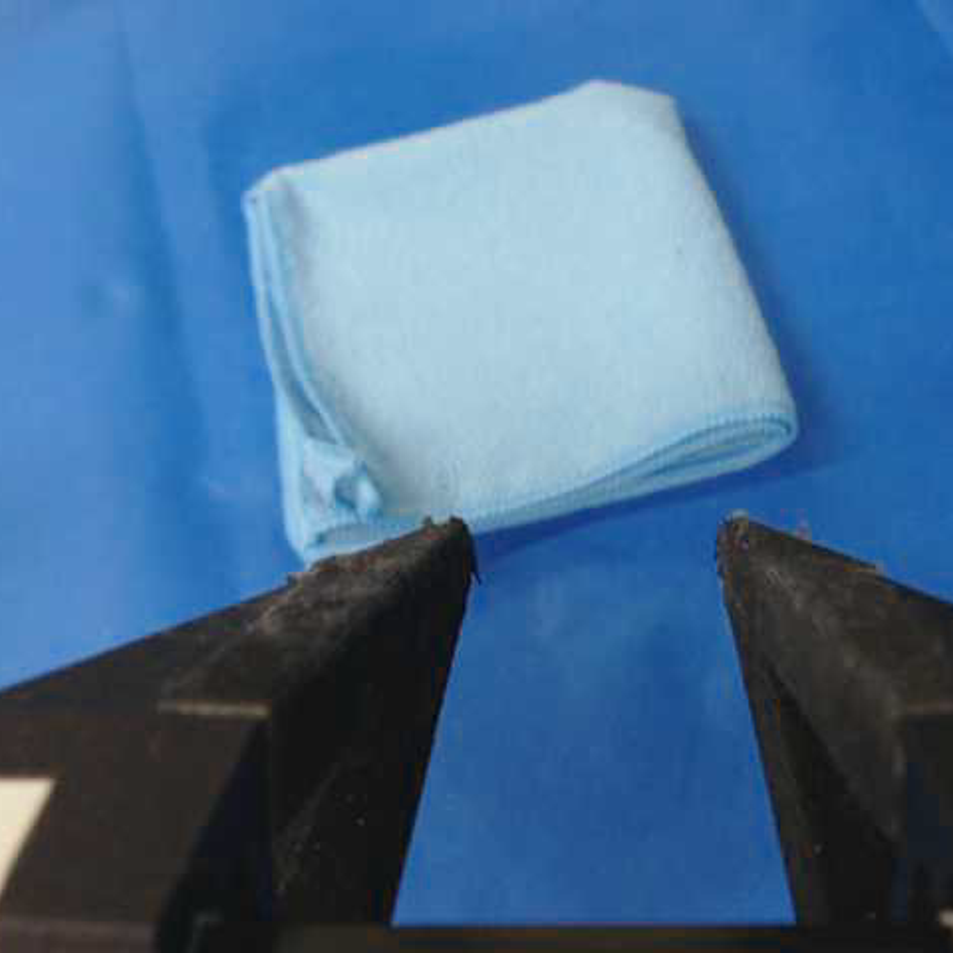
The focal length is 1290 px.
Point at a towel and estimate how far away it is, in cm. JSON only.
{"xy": [513, 328], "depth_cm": 38.5}
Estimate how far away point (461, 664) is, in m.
0.33
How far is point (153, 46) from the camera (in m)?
0.49
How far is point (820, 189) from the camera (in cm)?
41.1
